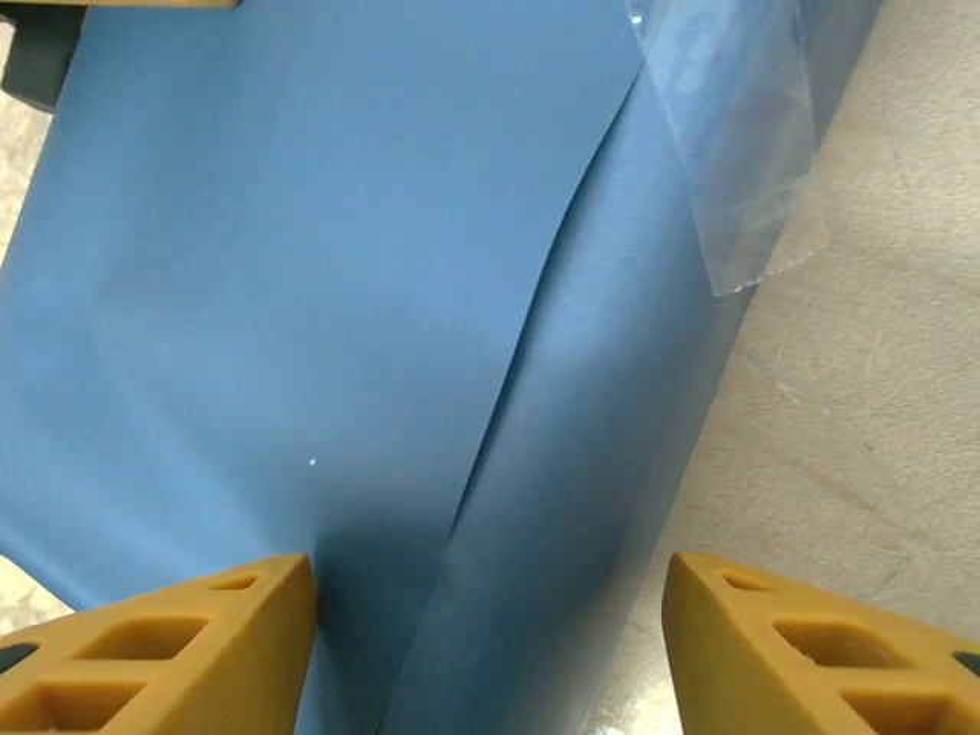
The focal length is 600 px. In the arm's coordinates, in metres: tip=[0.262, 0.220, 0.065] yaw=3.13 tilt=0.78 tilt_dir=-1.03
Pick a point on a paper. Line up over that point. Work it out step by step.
Paper: at (308, 276)
Going straight down, the gripper lands at: (490, 581)
Gap right in the picture ≈ -0.028 m
Gap up in the picture ≈ 0.049 m
Picture right, in the arm's axes = (cos(yaw), sin(yaw)) = (cos(3.13), sin(3.13)) = (-1.000, 0.012)
Picture up, in the arm's axes = (-sin(yaw), cos(yaw)) = (-0.012, -1.000)
Move = gap right × picture right + gap up × picture up = -0.028 × (-1.000, 0.012) + 0.049 × (-0.012, -1.000) = (0.027, -0.049) m
New position = tip + move = (0.262, 0.220) + (0.027, -0.049) = (0.289, 0.171) m
Distance to move = √(0.027² + (-0.049)²) = 0.056 m
Lined up before the move (within 0.02 m)? 0.056 ≥ 0.02, so no
